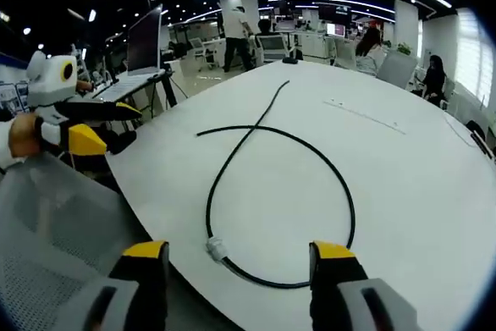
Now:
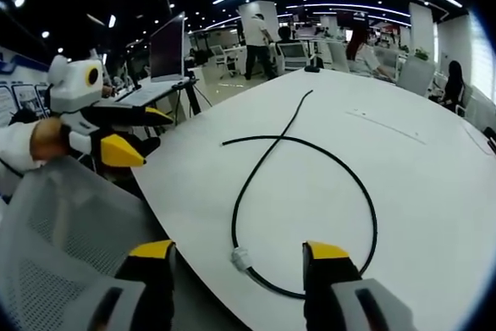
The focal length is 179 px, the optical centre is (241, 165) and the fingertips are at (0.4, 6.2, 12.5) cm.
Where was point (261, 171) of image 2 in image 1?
[235, 161]
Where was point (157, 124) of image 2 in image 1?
[131, 117]
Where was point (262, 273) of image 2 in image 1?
[238, 262]
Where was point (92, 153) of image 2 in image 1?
[62, 143]
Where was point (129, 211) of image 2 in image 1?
[108, 206]
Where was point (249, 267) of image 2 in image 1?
[224, 257]
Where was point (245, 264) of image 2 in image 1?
[221, 254]
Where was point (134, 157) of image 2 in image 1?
[98, 143]
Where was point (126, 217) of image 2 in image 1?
[107, 213]
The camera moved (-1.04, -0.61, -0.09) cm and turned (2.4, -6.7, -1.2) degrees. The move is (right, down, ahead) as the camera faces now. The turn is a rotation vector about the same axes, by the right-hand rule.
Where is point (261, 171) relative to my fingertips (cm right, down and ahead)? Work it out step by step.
In image 1: (235, 161)
Lens distortion: small
Without the rotation = (235, 161) rotated by (-2.4, 6.7, 1.2) degrees = (256, 169)
Disparity in x = 256 - 261 = -5 px, too small to triangulate
Depth by eye ~ 35.2 cm
Right of the camera = (x - centre x) * depth / focal length = (261 - 241) * 35.2 / 179 = 3.9 cm
Down from the camera = (y - centre y) * depth / focal length = (171 - 165) * 35.2 / 179 = 1.2 cm
Offset = (right, down, depth) - fingertips = (3.9, 1.2, 35.2) - (0.4, 6.2, 12.5) = (3.5, -5.0, 22.7) cm
If I closed now, would that point be between the fingertips? no
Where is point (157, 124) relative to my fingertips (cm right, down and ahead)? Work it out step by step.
In image 1: (131, 117)
Lens distortion: too large to triangulate
Depth by eye ~ 25.2 cm
Right of the camera ~ -13.0 cm
Down from the camera ~ -6.5 cm
Offset = (right, down, depth) - fingertips = (-13.0, -6.5, 25.2) - (0.4, 6.2, 12.5) = (-13.4, -12.7, 12.7) cm
If I closed now, would that point be between the fingertips? no
